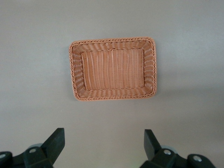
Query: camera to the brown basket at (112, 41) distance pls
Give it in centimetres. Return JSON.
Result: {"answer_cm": 53.4}
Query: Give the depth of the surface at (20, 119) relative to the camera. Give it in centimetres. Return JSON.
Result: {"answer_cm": 65.9}
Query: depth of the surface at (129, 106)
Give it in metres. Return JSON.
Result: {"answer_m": 0.637}
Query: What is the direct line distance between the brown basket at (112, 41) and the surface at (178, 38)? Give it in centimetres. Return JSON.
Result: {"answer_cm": 29.4}
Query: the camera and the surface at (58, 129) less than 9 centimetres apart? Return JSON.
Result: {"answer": false}
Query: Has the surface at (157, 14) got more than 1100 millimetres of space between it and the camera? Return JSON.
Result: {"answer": false}
